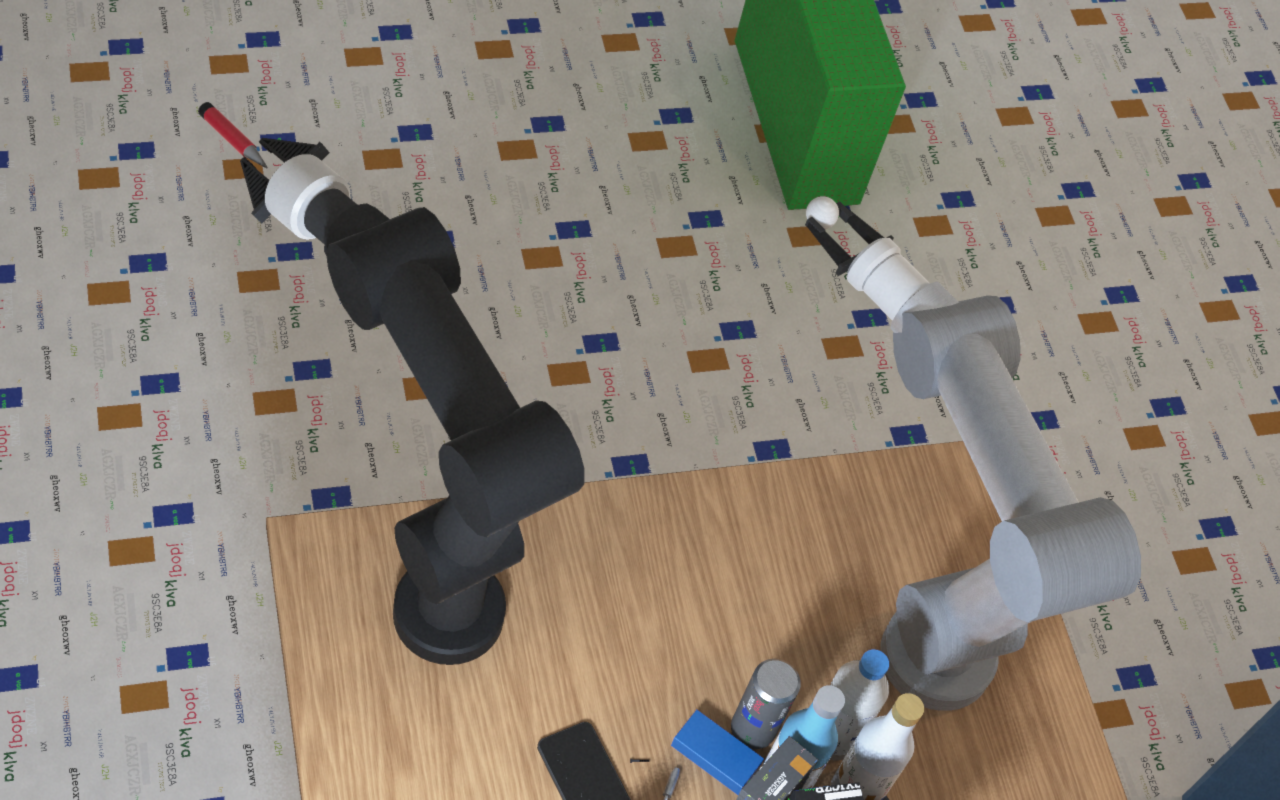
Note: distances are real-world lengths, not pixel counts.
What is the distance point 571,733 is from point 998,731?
1.647 feet

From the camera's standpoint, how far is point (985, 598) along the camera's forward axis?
206.1cm

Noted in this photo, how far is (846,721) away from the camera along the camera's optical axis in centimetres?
213.2

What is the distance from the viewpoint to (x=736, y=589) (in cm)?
231.9

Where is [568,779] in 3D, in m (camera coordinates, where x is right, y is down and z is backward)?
(-0.079, 0.418, -2.148)

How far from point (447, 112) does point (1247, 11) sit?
184.0 centimetres

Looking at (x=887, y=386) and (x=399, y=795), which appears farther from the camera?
(x=887, y=386)

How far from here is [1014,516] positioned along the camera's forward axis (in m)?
1.998

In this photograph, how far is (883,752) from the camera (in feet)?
6.751

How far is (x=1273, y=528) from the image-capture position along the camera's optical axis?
3.607m

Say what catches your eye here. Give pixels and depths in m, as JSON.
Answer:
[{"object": "ball", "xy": [823, 211], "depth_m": 2.344}, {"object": "can", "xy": [765, 703], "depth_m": 2.108}]

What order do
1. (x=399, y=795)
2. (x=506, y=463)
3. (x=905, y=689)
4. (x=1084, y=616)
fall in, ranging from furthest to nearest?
(x=1084, y=616), (x=905, y=689), (x=399, y=795), (x=506, y=463)

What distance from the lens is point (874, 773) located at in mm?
2086

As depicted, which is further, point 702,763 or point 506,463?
point 702,763

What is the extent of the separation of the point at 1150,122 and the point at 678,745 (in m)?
2.414

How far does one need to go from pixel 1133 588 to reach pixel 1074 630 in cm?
151.2

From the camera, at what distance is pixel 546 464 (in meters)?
1.833

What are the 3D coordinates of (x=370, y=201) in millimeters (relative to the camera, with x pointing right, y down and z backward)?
(-512, -377, -3706)
